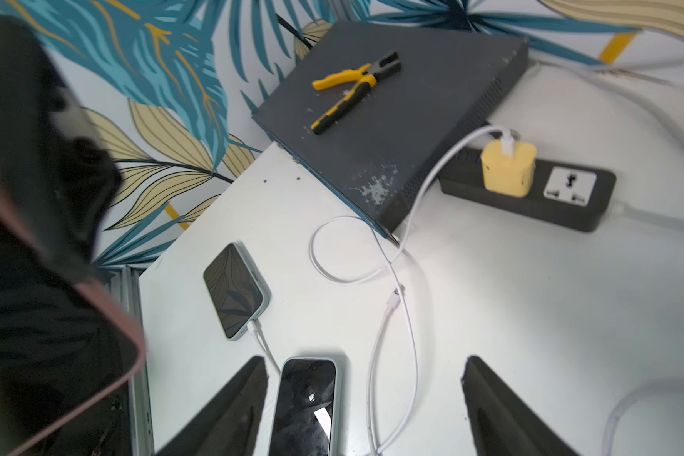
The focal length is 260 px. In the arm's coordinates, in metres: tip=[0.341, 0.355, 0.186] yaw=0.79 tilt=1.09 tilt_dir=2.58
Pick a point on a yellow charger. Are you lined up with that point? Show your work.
Yellow charger: at (508, 169)
Where the gripper would land if it went straight down: (440, 391)
Error right in the picture ≈ 0.095 m
Error up in the picture ≈ 0.159 m
Picture right, in the arm's axes = (cos(yaw), sin(yaw)) = (cos(0.79), sin(0.79)) = (0.704, 0.710)
Picture up, in the arm's axes = (-sin(yaw), cos(yaw)) = (-0.710, 0.704)
Move = error right × picture right + error up × picture up = 0.095 × (0.704, 0.710) + 0.159 × (-0.710, 0.704) = (-0.046, 0.179) m
Goal = tip + move = (0.341, 0.355) + (-0.046, 0.179) = (0.295, 0.534) m
Distance to move = √((-0.046)² + 0.179²) = 0.185 m
Lined up (within 0.02 m)? 0.185 ≥ 0.02, so no
